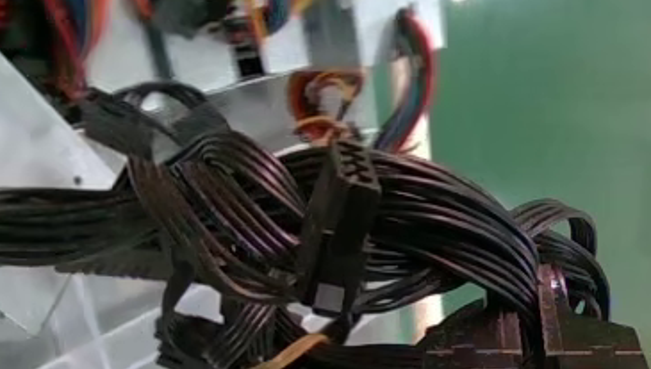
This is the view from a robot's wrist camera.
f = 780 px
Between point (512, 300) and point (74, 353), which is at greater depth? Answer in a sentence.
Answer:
Looking at point (512, 300) and point (74, 353), the one further back is point (74, 353).
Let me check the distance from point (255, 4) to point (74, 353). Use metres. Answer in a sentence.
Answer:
The distance separating point (255, 4) and point (74, 353) is roughly 0.255 metres.
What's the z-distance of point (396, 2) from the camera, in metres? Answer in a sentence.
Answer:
The distance between the lens and point (396, 2) is 0.474 metres.
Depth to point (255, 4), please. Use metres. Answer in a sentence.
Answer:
From the viewpoint of this photo, point (255, 4) is 0.339 metres away.
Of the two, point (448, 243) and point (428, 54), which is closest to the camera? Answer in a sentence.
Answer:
Between point (448, 243) and point (428, 54), the one closer to the camera is point (448, 243).
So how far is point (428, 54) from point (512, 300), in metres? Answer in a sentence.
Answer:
A string stretched from point (428, 54) to point (512, 300) would measure 0.341 metres.
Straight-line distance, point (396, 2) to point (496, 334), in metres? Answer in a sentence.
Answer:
Going straight from point (396, 2) to point (496, 334) covers 0.366 metres.
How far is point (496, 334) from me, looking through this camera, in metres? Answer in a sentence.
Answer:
Point (496, 334) has a depth from the camera of 0.134 metres.
